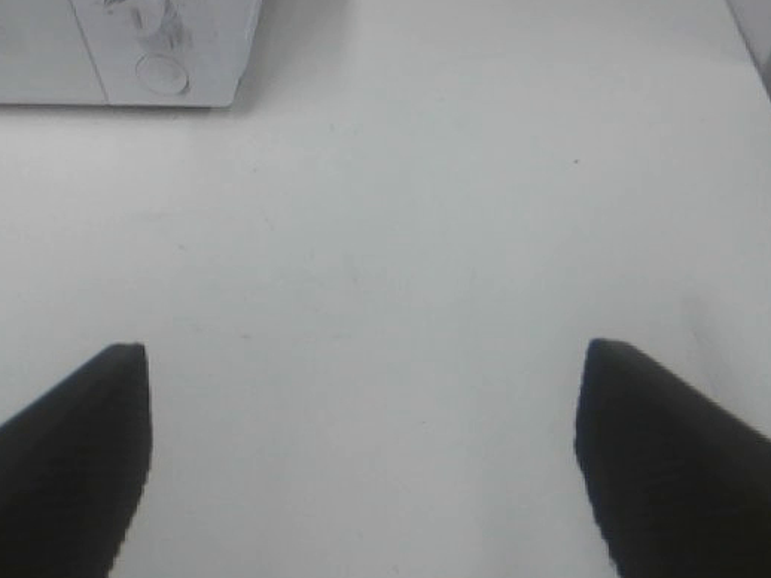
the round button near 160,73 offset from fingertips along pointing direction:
0.42 meters
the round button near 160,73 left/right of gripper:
left
